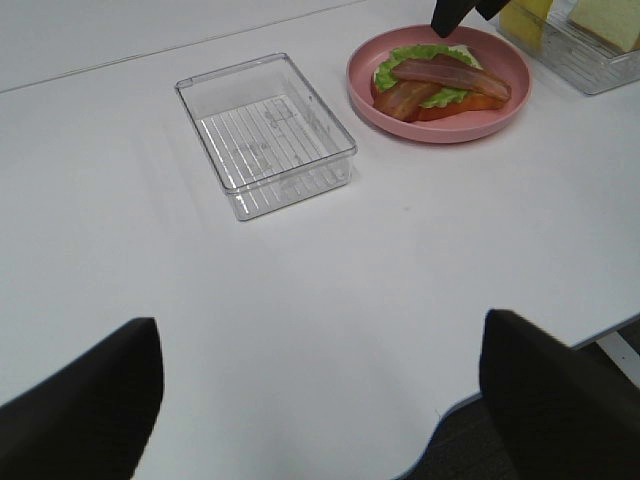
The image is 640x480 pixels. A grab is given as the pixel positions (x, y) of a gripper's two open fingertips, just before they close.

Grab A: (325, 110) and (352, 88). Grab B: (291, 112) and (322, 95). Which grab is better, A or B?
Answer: B

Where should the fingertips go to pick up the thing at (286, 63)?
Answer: [[299, 125], [329, 102]]

